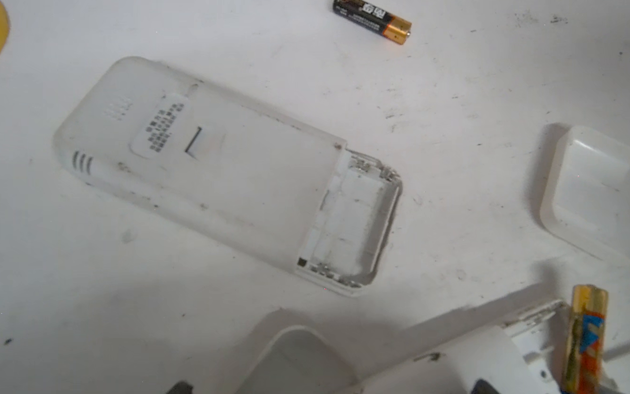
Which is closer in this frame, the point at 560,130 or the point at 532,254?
the point at 532,254

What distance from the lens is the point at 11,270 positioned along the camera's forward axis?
0.119 m

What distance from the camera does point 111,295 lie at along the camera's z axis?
0.117 metres

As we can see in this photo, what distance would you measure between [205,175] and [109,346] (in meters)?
0.064

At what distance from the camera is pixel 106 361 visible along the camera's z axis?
10.9 centimetres

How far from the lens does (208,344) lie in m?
0.112

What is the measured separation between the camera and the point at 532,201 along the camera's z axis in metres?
0.142

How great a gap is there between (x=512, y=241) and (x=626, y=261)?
1.96 inches

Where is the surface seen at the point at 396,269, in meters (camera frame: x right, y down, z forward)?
(0.033, 0.027, 0.126)

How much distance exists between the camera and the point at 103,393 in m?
0.105

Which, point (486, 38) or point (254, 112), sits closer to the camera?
point (254, 112)

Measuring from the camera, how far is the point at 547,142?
15.5 centimetres

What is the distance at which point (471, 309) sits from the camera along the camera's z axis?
0.121 metres

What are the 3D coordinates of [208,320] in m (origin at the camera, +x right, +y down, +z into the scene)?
(-0.038, 0.042, 0.115)

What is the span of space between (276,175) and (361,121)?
0.055 m

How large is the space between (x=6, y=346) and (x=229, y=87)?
124mm

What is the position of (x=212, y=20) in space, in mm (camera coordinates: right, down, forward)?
(-53, -86, 173)

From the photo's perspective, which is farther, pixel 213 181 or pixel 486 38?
pixel 486 38

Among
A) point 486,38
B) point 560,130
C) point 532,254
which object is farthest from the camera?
point 486,38

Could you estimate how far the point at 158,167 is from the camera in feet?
0.395

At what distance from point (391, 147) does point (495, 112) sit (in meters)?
0.060

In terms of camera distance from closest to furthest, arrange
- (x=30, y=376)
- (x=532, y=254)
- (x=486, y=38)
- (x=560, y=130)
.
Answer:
1. (x=30, y=376)
2. (x=532, y=254)
3. (x=560, y=130)
4. (x=486, y=38)

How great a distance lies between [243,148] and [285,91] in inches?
1.78
